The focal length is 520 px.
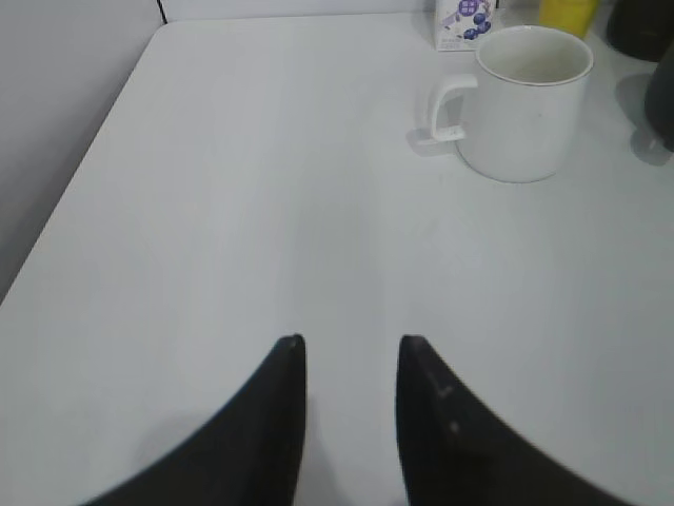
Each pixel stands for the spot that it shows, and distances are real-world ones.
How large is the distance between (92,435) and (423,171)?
291 millimetres

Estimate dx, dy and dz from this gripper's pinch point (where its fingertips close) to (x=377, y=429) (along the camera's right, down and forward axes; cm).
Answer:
(1.9, 7.2, 15.9)

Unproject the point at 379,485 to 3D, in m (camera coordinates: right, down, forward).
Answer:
(0.021, 0.125, 0.261)

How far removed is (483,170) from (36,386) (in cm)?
34.0

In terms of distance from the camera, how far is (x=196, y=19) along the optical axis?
62.1 cm

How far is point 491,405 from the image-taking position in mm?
285

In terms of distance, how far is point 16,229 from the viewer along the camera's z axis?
43.5cm

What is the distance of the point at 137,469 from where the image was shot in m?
0.273

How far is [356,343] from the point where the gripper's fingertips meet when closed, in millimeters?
198

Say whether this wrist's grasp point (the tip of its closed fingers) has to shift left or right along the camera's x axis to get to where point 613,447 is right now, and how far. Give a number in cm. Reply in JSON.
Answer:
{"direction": "right", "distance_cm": 13.9}

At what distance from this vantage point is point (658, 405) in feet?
0.917

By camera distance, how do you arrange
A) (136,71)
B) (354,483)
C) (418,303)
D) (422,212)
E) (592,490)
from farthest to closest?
(136,71)
(422,212)
(418,303)
(354,483)
(592,490)

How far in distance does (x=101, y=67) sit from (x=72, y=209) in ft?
0.611

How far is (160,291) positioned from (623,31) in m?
0.494

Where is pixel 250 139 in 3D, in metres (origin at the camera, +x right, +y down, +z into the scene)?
(-0.077, -0.085, 0.458)

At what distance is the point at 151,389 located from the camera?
0.302 m

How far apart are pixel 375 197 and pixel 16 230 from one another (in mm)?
300

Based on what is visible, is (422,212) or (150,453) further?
(422,212)

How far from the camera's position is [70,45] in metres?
0.475

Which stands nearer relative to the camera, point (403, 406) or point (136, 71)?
point (403, 406)

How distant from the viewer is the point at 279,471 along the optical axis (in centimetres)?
8.6

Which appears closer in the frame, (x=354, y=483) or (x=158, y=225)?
(x=354, y=483)

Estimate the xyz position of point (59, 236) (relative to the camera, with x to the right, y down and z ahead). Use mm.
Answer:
(-207, 1, 389)

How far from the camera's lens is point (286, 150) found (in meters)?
0.445

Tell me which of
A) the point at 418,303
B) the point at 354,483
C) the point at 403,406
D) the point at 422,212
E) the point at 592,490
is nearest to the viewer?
the point at 592,490

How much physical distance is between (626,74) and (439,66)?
174 millimetres

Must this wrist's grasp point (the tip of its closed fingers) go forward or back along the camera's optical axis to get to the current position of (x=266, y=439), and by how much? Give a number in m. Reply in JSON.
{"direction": "back", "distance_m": 0.043}
